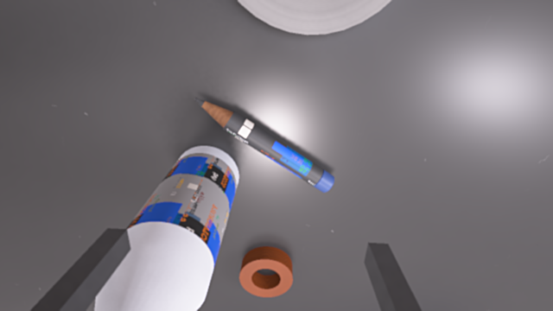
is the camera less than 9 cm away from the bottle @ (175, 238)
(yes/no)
No.
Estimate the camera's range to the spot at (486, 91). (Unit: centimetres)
Roughly 23.2 cm.
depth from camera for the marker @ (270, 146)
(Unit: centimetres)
Roughly 24.0 cm.
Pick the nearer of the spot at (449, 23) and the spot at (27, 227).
The spot at (449, 23).
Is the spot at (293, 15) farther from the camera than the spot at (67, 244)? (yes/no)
No.
